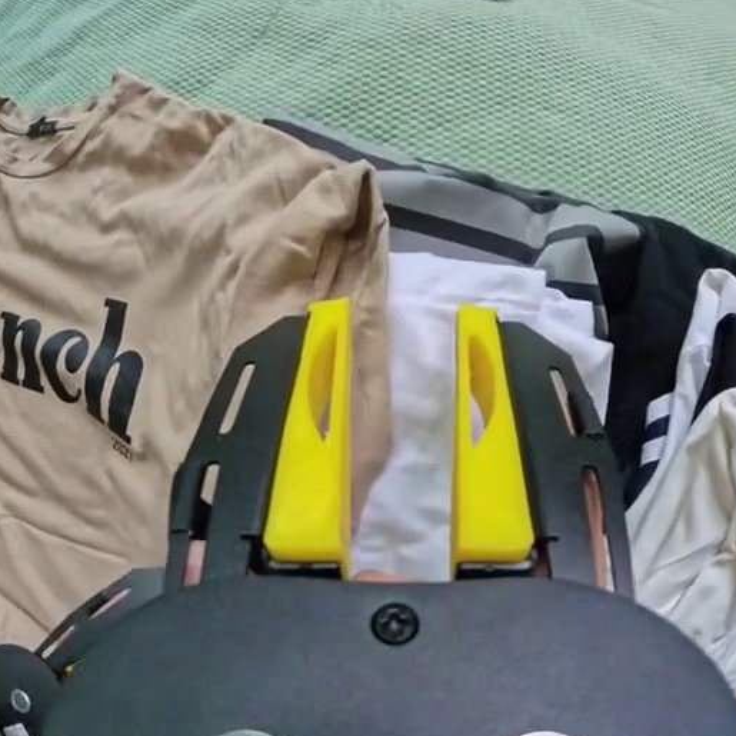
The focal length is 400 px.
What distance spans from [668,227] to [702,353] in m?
0.077

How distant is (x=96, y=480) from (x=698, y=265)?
1.471ft

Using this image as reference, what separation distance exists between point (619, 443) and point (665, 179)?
21.6cm

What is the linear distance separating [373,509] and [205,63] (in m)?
0.350

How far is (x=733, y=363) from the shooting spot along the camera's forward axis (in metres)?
0.154

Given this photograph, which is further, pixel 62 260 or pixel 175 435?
pixel 62 260

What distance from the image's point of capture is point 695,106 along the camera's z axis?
0.760ft

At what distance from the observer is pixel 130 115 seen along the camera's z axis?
241 mm

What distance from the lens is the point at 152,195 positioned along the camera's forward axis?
0.794 ft

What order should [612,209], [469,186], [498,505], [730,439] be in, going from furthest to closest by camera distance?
[612,209], [469,186], [730,439], [498,505]

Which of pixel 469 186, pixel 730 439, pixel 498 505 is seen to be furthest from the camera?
pixel 469 186

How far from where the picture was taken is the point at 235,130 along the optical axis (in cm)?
22.2

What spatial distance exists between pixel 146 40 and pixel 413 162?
0.299 metres

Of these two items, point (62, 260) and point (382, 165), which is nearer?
point (382, 165)

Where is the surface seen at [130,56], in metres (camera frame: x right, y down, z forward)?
(-0.227, -0.271, 0.257)

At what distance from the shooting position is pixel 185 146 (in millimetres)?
234

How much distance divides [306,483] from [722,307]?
23.4 centimetres

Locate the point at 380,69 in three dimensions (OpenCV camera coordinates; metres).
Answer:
(0.005, -0.220, 0.243)

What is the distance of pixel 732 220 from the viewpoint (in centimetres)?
23.3

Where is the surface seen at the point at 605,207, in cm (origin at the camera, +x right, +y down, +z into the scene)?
(16.9, -11.2, 23.6)

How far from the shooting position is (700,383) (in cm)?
16.9

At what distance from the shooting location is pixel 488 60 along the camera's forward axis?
0.788ft

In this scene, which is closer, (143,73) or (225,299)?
(225,299)
